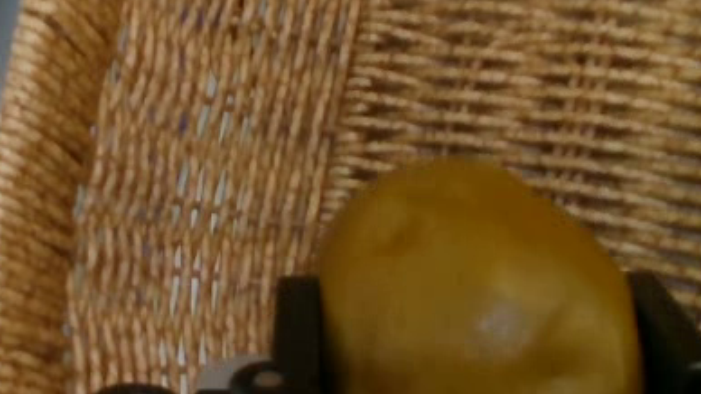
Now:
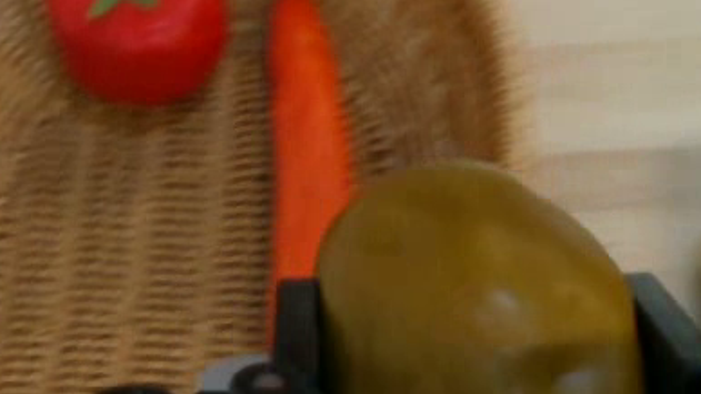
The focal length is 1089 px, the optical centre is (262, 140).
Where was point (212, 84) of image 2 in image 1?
out of view
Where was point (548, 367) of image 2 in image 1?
moved
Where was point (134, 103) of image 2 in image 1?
out of view
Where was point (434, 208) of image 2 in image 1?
moved
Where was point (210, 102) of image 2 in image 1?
out of view
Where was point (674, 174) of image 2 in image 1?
out of view
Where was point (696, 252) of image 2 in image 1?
out of view
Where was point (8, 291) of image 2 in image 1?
out of view
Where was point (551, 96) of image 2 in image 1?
out of view
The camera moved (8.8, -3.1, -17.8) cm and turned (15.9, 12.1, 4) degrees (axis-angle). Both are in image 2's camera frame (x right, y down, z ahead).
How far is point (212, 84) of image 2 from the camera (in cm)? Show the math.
Same point in image 1: out of view, so can't triangulate
Estimated depth ≈ 45.4 cm
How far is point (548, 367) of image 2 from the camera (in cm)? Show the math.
Same point in image 1: it moved, so can't triangulate
Estimated depth ≈ 15.0 cm
